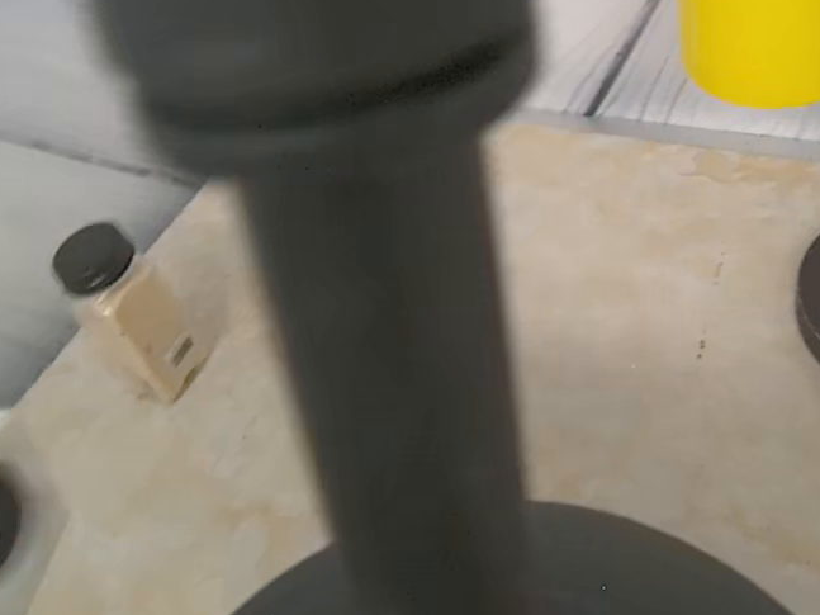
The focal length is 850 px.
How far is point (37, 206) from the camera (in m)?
0.57
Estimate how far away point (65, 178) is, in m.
0.58
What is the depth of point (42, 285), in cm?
57.2
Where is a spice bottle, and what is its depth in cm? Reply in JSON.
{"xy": [127, 306], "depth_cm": 47.7}
